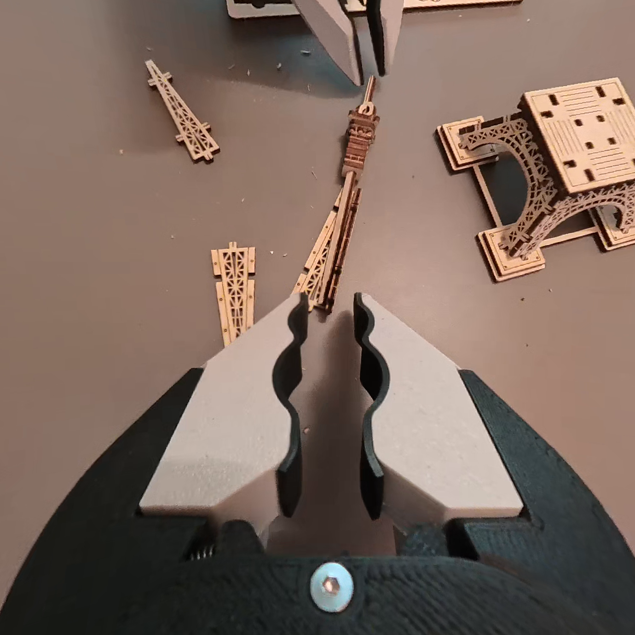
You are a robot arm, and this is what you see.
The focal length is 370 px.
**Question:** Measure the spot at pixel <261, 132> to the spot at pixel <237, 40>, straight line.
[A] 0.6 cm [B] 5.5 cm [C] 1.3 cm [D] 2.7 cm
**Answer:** B

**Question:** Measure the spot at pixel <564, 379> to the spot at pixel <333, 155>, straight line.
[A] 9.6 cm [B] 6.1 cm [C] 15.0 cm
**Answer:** C

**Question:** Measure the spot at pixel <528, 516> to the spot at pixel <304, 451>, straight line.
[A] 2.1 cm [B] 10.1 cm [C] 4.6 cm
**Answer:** B

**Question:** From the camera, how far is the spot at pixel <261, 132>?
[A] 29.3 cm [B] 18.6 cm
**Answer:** B

